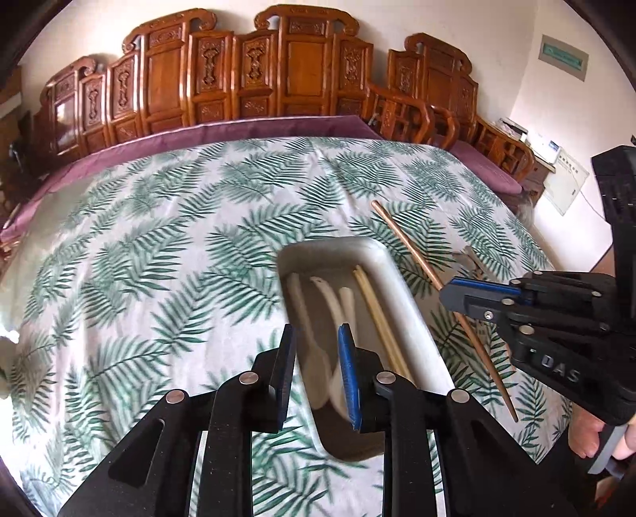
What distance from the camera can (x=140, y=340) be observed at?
213mm

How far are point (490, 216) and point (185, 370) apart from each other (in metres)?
0.636

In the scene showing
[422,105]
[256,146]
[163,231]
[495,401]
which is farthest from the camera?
[422,105]

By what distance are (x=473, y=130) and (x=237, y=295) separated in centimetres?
174.2

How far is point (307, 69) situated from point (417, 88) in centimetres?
64.0

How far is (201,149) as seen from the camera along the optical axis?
0.493 meters

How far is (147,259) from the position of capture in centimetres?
28.0

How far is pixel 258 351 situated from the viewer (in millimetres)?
229

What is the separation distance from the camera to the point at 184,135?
0.823m

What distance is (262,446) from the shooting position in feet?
0.563

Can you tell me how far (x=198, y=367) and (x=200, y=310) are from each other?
67 millimetres

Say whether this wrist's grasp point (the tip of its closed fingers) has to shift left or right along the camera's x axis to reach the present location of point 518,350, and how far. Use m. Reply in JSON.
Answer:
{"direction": "right", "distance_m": 0.091}

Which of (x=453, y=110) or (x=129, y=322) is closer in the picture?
(x=129, y=322)

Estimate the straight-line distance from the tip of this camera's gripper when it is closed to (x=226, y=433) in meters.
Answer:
0.080

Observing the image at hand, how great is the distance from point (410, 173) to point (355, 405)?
55.5cm

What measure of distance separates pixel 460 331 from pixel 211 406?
29.4 centimetres

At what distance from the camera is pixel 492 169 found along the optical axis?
0.950 meters

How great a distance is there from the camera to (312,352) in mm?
229

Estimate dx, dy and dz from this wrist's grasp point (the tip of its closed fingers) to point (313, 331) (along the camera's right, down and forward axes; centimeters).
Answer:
(-0.4, 2.7, 11.3)

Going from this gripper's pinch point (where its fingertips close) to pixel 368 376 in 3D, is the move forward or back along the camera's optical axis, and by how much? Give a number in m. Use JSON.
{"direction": "back", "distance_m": 0.044}

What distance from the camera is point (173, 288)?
10.25 inches

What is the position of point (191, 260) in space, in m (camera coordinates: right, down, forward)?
(-0.164, -0.014, 0.290)

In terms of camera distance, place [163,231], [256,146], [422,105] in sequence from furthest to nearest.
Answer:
[422,105]
[256,146]
[163,231]

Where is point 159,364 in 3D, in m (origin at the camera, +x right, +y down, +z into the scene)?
(-0.164, 0.097, 0.202)

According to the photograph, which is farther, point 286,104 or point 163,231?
point 286,104

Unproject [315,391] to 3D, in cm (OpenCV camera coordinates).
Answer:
(-0.2, 10.9, 20.3)

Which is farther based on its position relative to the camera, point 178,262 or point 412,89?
point 412,89
